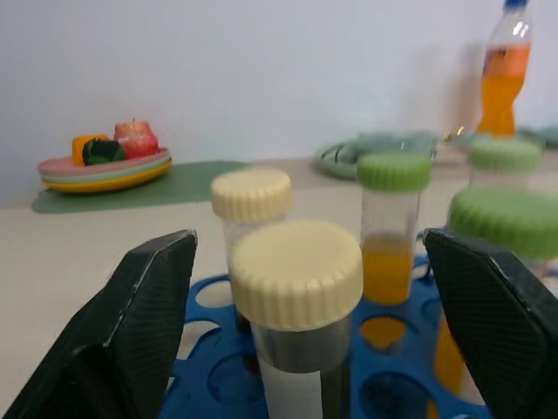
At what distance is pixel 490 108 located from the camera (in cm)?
56.2

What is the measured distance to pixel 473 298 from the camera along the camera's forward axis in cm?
7.6

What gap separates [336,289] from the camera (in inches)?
3.02

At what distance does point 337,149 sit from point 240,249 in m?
0.518

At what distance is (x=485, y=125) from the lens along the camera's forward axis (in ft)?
1.889

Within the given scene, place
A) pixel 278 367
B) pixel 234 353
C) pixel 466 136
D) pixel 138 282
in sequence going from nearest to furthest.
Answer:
pixel 138 282 → pixel 278 367 → pixel 234 353 → pixel 466 136

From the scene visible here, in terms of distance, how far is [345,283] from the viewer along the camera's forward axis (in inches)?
3.05

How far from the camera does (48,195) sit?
1.717ft

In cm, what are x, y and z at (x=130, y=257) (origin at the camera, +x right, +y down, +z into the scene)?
(-3.2, 1.0, 7.4)

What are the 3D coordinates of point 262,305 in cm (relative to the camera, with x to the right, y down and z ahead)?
(-0.4, 2.1, 7.6)

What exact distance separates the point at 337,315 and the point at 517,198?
0.247 feet

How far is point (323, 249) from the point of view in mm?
85

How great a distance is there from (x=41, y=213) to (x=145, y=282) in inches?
19.03

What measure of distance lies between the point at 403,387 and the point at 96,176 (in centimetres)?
47.0

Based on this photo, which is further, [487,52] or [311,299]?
[487,52]

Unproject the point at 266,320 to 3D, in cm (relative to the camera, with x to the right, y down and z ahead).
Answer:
(-0.3, 2.5, 7.8)

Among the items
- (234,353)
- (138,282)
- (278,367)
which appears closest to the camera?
(138,282)

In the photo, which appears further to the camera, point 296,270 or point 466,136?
point 466,136

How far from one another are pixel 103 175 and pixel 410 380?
468mm

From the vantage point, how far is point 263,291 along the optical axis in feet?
0.249

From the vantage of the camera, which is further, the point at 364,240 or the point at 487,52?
the point at 487,52

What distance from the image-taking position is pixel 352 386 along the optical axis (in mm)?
131

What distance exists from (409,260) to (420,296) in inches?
0.97
